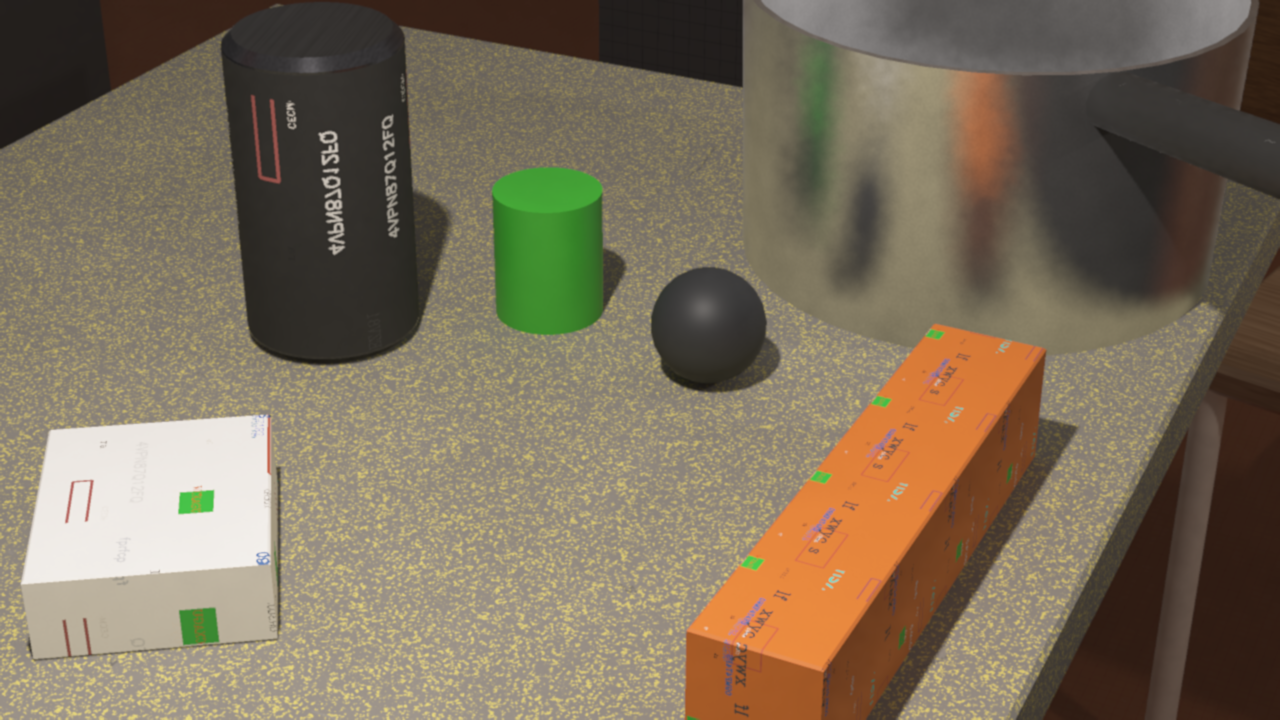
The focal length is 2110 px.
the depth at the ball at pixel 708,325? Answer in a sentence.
From the lens, the ball at pixel 708,325 is about 0.76m away.
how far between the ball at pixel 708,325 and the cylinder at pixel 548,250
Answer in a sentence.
A string stretched from the ball at pixel 708,325 to the cylinder at pixel 548,250 would measure 0.08m.
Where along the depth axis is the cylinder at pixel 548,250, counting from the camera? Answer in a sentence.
From where the picture was taken, the cylinder at pixel 548,250 is about 0.80m away.
